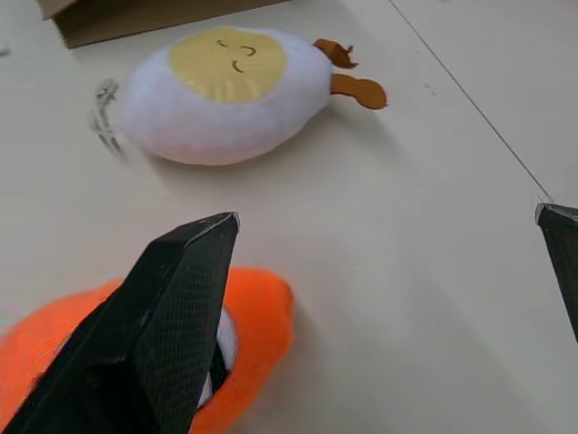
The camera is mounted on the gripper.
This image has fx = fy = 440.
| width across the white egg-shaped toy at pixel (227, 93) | 7 centimetres |
